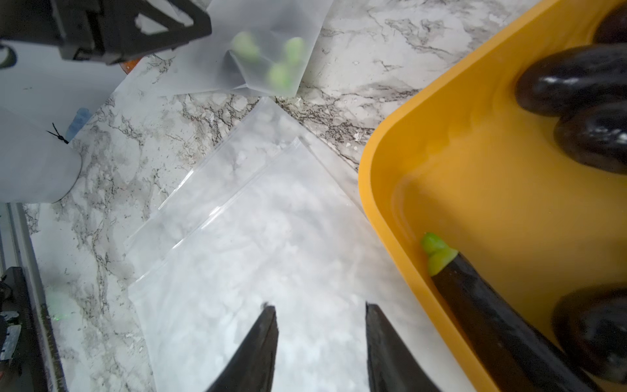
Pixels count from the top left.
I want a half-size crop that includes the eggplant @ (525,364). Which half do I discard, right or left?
left
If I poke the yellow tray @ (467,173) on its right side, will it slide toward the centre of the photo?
yes
